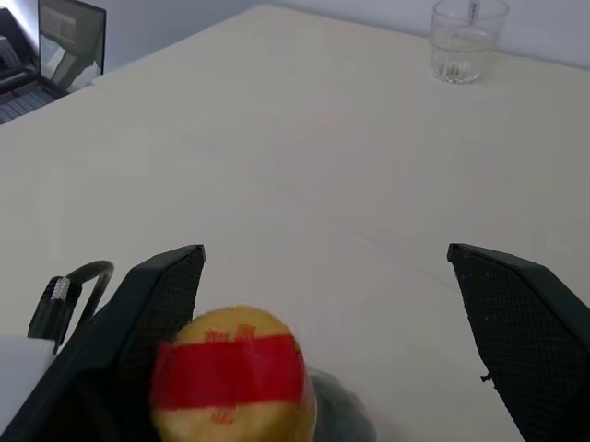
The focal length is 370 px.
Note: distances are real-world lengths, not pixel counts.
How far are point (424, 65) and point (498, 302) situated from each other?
493 millimetres

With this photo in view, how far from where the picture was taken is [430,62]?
0.499 m

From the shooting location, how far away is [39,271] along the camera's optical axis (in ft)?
1.028

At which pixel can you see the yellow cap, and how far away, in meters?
(230,374), 0.068 meters

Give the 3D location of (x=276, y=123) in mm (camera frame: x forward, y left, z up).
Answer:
(436, 16, 116)

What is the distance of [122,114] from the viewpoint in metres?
0.491

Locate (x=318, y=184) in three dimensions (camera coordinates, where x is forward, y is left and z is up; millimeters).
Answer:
(355, -28, 35)

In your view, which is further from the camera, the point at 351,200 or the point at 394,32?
the point at 394,32

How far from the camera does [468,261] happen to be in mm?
94

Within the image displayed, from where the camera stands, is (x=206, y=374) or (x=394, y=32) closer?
(x=206, y=374)

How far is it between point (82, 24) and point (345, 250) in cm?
82.6

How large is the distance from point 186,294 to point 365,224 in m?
0.248

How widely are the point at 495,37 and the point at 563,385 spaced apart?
1.503 feet

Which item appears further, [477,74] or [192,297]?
[477,74]

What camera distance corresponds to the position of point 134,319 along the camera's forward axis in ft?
0.201

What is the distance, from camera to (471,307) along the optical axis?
0.303ft

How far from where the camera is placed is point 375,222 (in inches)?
12.44

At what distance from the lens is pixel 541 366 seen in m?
0.066
